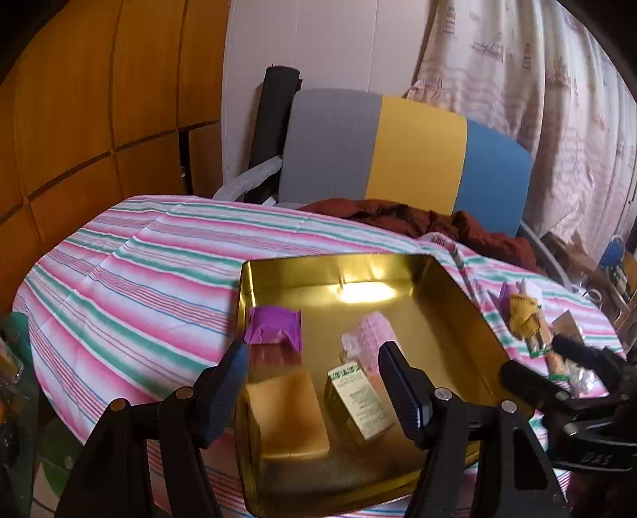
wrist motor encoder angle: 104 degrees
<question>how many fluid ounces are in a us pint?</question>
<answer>there are 16 us fluid ounces in a us pint.</answer>
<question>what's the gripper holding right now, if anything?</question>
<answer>nothing that i can see</answer>
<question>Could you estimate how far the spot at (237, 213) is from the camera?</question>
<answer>20.0 in.</answer>
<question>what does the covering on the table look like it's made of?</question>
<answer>it looks like it's made of woven fabric.</answer>
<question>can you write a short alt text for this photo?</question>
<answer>a shiny gold tray with a few small items sits on a striped tablecloth, with black gripper arms in the foreground and a colourful chair behind.</answer>
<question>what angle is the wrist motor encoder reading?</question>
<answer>104 degrees</answer>
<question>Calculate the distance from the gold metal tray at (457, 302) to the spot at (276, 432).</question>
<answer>10.5 in.</answer>
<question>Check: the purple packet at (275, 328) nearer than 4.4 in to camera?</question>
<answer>Nope.</answer>
